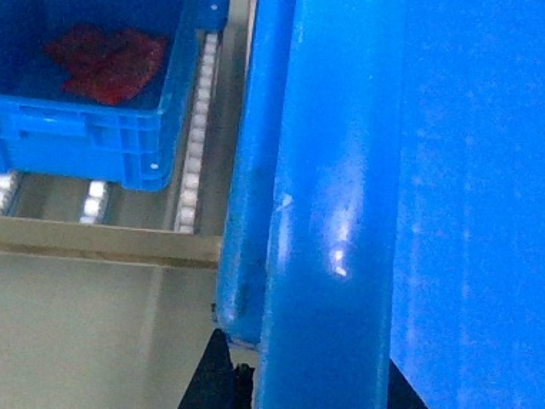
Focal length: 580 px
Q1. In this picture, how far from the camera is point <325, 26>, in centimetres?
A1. 7.6 cm

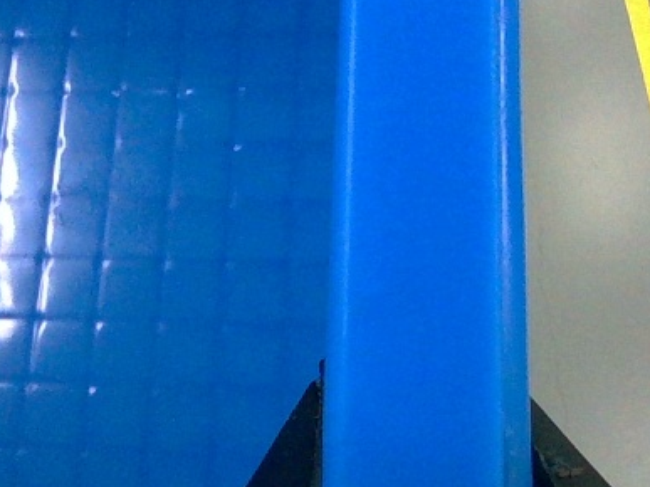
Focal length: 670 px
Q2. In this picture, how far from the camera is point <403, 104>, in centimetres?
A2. 6.8 cm

